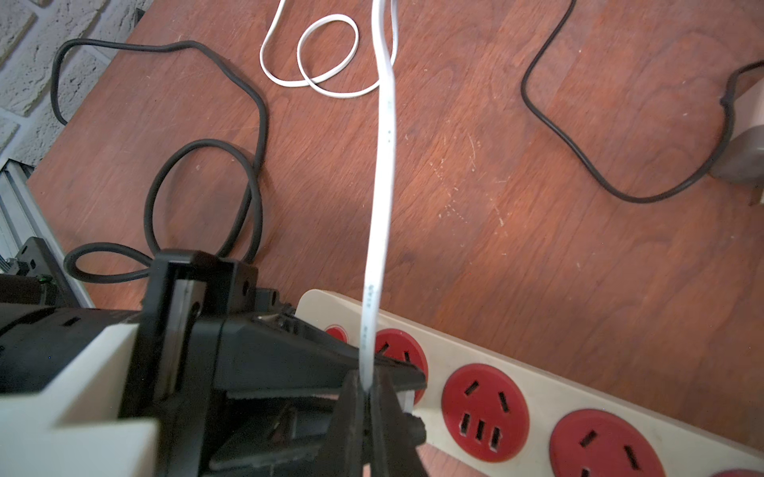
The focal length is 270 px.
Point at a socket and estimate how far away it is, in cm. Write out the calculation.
Location: (484, 406)
Endpoints: (450, 433), (520, 392)
Span in the image = √((520 − 450)² + (433 − 392)²) = 81 px
Actual span ≈ 3.6 cm
Distance from the camera = focal length × actual span / span in the image = 270 × 3.6 / 81 = 12.0 cm
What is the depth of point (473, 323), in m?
0.153
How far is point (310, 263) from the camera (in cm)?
19.4
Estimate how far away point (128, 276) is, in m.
0.241
